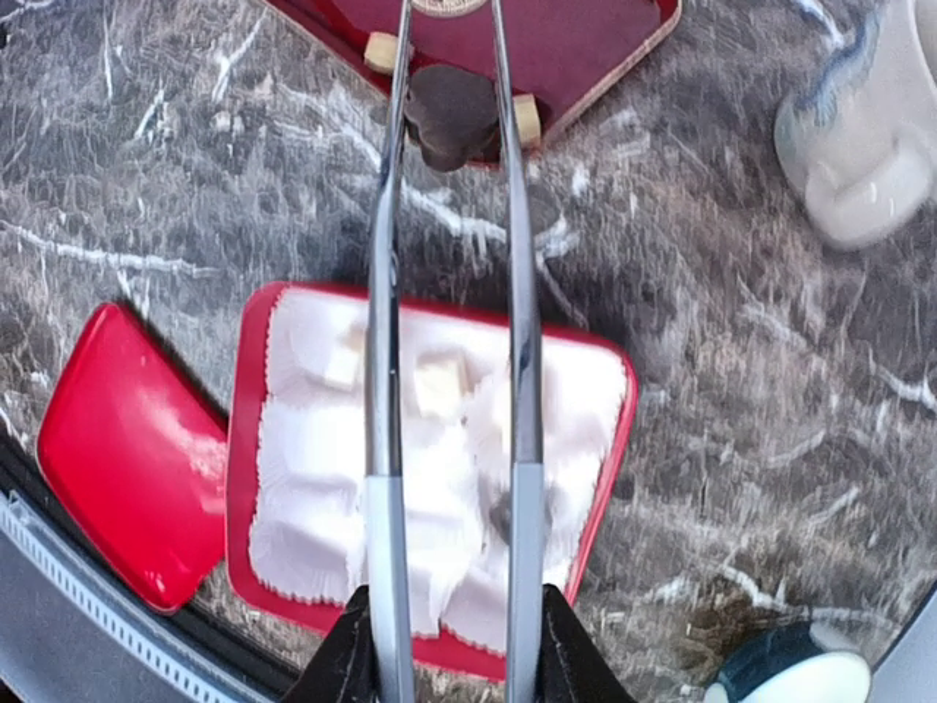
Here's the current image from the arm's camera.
> If the camera pans steadily, which direction, left or right, keeps the painted mug @ (x=854, y=135) in view the longest?
right
> If the painted mug @ (x=854, y=135) is the target, is a leftward correction in the camera view the wrong move?
yes
